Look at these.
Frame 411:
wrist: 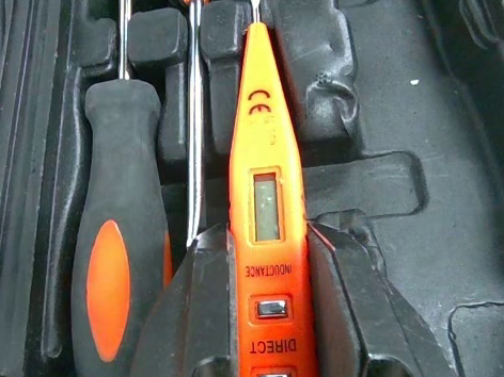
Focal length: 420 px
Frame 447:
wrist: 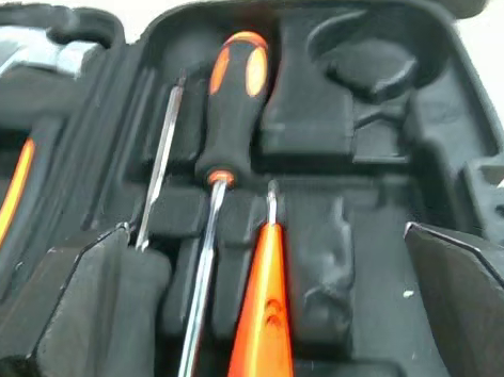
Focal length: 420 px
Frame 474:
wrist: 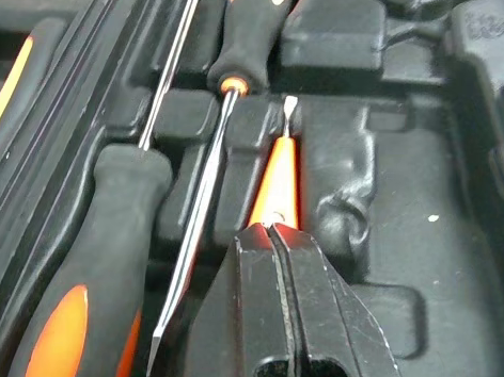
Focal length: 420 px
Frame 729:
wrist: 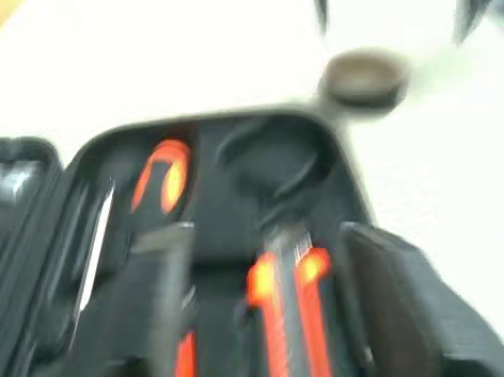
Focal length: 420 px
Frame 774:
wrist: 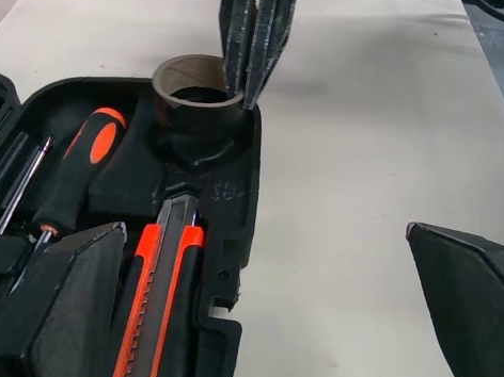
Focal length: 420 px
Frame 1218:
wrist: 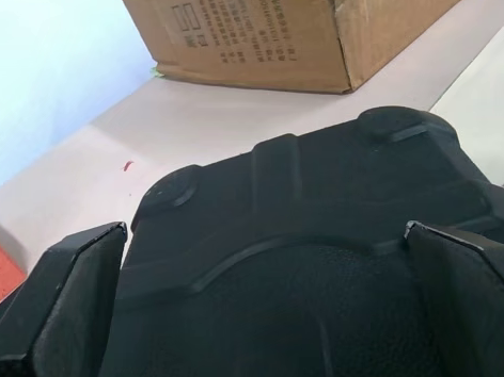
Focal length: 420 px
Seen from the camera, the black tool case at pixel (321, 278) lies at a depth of 10.3 cm.
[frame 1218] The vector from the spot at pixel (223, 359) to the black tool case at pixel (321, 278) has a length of 3.0 cm.
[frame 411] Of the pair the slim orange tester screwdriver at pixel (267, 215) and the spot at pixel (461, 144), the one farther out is the spot at pixel (461, 144).
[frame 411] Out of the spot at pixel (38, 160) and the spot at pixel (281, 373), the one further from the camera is the spot at pixel (38, 160).
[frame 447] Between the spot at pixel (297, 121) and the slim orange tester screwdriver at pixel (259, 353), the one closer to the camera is the slim orange tester screwdriver at pixel (259, 353).
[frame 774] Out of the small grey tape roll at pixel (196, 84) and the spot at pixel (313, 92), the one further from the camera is the spot at pixel (313, 92).
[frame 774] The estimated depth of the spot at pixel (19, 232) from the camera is 19.7 cm.
